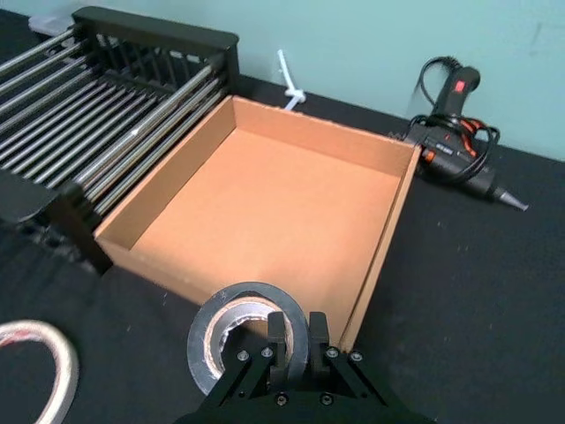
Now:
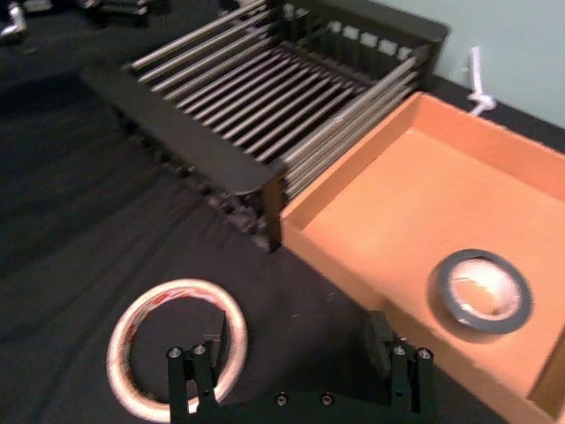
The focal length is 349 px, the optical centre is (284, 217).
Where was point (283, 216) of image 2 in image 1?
[96, 237]
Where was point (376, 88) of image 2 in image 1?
[173, 99]
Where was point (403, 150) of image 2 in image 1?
[229, 151]
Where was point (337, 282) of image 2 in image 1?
[166, 285]
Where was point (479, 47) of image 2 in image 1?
[282, 49]
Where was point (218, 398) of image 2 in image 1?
out of view
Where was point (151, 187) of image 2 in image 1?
out of view
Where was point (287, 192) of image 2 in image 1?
[98, 211]
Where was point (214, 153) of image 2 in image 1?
out of view
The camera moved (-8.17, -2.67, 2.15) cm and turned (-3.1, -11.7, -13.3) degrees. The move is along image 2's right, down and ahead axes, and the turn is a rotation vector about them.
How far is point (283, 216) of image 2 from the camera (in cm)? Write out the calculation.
Match in image 1: (96, 237)
Lens distortion: small
With the camera's turn undone = (96, 237) rotated by (3.1, 11.7, 13.3) degrees = (182, 185)
Shift in x = 182 - 283 = -101 px
Pixels from centre = 182 - 284 = -102 px
Depth = (focal length * move right - pixels from centre * move ahead) / shift = (349 * (-8.17) - (-102) * 2.15) / (-101) = (-2851.33 - (-219.3)) / (-101) = -2632.03 / (-101) = 26.1 cm
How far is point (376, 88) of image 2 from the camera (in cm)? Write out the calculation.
Match in image 1: (173, 99)
Lens distortion: small
With the camera's turn undone = (173, 99) rotated by (3.1, 11.7, 13.3) degrees = (277, 68)
Shift in x = 277 - 376 = -99 px
Pixels from centre = 277 - 284 = -7 px
Depth = (focal length * move right - pixels from centre * move ahead) / shift = (349 * (-8.17) - (-7) * 2.15) / (-99) = (-2851.33 - (-15.05)) / (-99) = -2836.28 / (-99) = 28.6 cm
